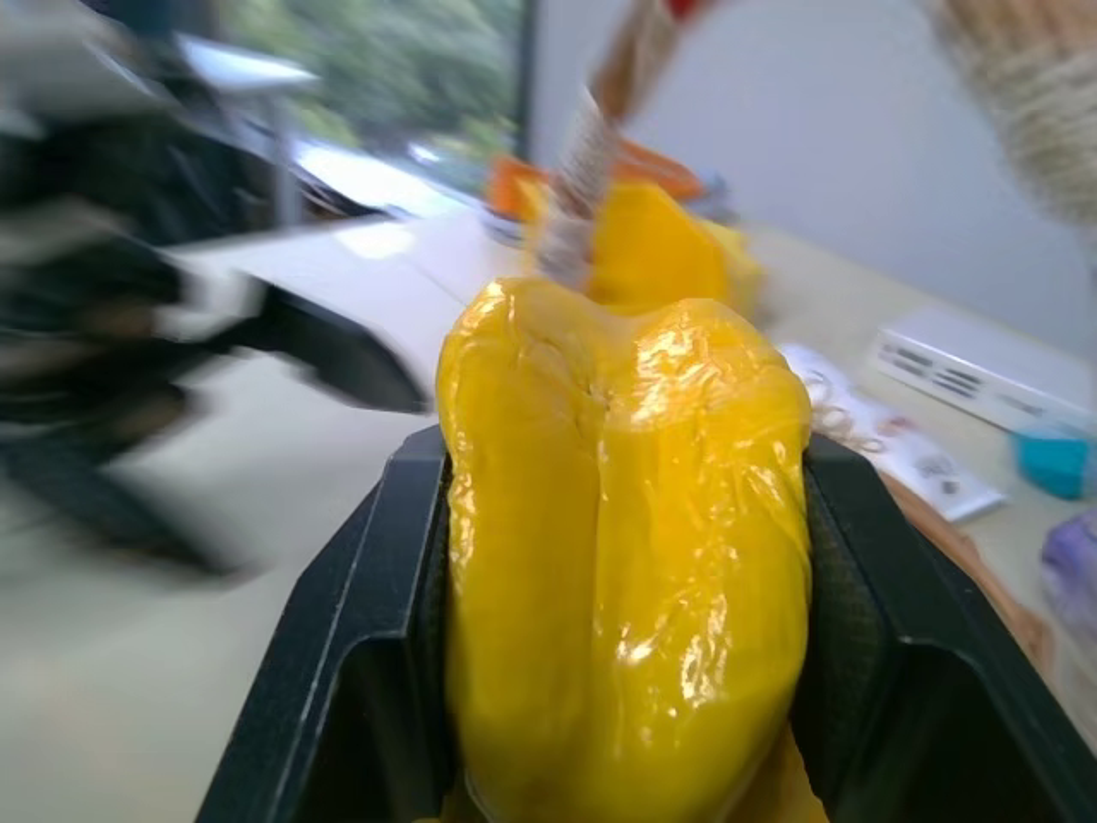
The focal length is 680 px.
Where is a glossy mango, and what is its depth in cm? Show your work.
Position in the image: (629, 573)
Edges: (451, 551), (808, 551)
Span in pixels = 808 - 451 = 357 px
Physical span ≈ 3.4 cm
Distance = focal length × physical span / span in pixels = 680 × 3.4 / 357 = 6.5 cm
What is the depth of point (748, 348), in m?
0.084
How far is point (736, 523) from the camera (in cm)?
6.4
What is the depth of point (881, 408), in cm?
44.9
